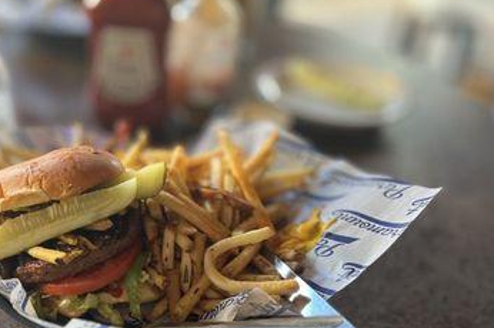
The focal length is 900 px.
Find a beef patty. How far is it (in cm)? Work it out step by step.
Location: (80, 263)
Opposite edges: (4, 277), (140, 228)
Size in pixels = √((140 - 4)² + (277 - 228)²) = 145 px
Physical size ≈ 8.8 cm
Depth = focal length × physical size / size in pixels = 900 × 8.8 / 145 = 54.6 cm
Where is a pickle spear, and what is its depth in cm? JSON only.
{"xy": [39, 224], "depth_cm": 54.7}
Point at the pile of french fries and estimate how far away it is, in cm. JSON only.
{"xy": [213, 223], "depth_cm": 58.6}
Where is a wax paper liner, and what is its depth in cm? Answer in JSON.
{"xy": [329, 191], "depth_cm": 65.6}
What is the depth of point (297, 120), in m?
0.91
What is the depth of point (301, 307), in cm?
53.6
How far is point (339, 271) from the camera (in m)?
0.57
